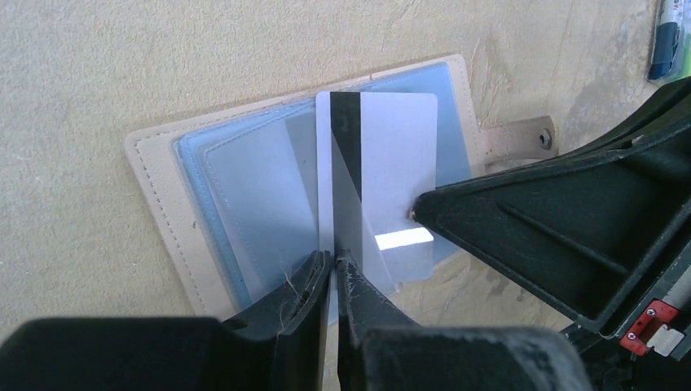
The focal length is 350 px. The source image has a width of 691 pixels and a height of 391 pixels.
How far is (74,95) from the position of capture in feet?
0.37

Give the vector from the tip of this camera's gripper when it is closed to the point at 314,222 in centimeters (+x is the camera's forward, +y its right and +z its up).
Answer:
(0.6, -0.8, 1.5)

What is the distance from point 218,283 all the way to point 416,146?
0.10 metres

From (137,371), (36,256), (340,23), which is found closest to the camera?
(137,371)

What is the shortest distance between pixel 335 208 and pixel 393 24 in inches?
3.63

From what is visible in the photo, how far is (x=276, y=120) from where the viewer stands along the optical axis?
144 mm

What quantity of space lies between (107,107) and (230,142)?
0.04 metres

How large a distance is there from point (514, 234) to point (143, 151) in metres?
0.14

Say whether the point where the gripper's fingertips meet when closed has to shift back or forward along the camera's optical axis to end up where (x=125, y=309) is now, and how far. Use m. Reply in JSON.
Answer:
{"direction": "back", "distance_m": 0.022}

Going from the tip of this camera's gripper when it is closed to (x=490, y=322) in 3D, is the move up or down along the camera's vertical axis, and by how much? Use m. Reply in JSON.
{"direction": "down", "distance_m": 0.053}

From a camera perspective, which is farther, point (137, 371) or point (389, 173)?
point (389, 173)

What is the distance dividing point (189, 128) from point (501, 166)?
0.17m

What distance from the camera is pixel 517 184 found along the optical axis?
5.45 inches

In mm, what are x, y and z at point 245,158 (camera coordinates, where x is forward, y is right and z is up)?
(140, -42, 16)

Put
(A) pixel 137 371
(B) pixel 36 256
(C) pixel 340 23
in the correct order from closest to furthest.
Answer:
(A) pixel 137 371 → (B) pixel 36 256 → (C) pixel 340 23

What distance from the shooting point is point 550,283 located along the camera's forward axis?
0.446 feet

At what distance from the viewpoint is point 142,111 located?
123 millimetres

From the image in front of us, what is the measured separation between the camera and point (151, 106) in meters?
0.12

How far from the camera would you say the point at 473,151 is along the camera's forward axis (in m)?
0.20

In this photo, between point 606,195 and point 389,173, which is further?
point 389,173

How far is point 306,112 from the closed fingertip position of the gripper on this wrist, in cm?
6.3

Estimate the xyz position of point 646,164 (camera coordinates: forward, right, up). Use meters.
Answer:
(0.119, 0.101, 0.012)

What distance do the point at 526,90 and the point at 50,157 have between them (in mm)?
235

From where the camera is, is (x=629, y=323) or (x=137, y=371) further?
(x=629, y=323)

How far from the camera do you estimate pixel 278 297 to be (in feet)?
0.30

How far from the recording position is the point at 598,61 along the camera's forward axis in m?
0.24

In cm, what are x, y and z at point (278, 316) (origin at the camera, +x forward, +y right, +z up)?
(7.7, -1.6, -2.6)
